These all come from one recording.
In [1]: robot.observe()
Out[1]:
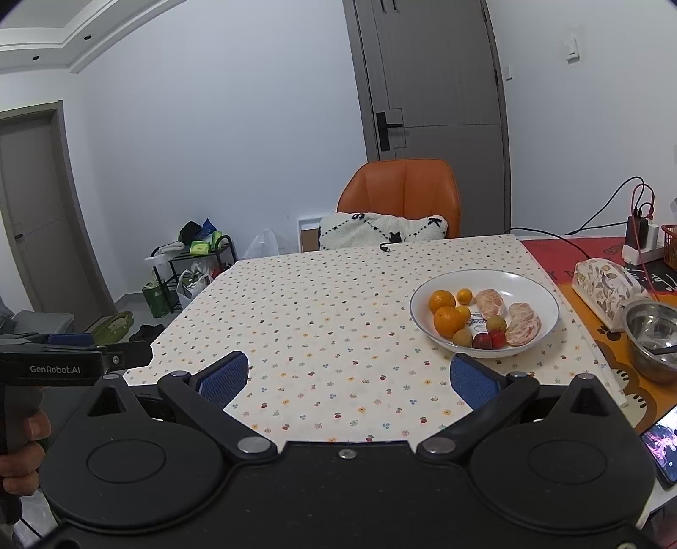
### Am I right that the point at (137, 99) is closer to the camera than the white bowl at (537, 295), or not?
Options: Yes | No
No

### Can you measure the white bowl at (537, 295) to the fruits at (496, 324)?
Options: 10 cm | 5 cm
10 cm

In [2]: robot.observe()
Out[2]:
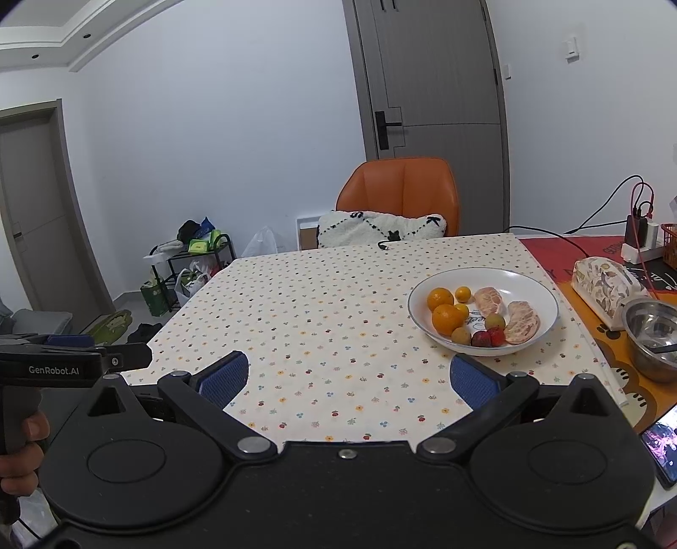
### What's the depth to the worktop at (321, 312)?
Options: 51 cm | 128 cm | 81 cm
51 cm

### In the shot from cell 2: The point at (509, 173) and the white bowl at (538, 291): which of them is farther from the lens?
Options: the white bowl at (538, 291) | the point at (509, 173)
the point at (509, 173)

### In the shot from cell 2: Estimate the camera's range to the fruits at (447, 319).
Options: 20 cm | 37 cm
37 cm

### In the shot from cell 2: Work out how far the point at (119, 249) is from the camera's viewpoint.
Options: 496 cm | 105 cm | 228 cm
228 cm

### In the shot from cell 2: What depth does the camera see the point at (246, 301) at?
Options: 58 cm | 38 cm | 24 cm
58 cm

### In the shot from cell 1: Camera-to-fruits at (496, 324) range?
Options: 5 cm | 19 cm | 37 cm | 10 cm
37 cm

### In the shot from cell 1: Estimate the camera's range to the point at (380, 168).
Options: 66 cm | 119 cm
119 cm

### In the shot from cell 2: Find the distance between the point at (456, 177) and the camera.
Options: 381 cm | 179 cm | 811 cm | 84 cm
179 cm

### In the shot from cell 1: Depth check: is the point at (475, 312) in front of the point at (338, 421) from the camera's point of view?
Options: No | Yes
No

